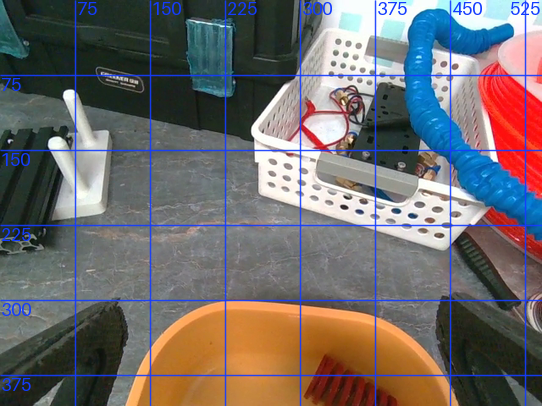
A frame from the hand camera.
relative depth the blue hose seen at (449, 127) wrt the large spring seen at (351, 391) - 5.9 cm
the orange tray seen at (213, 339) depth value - 20.4 cm
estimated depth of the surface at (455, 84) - 44.0 cm
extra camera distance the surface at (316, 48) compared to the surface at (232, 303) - 23.1 cm
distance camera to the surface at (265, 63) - 31.2 cm
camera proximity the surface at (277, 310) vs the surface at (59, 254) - the surface at (277, 310)
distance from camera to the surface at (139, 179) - 34.5 cm
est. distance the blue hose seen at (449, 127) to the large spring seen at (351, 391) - 20.7 cm
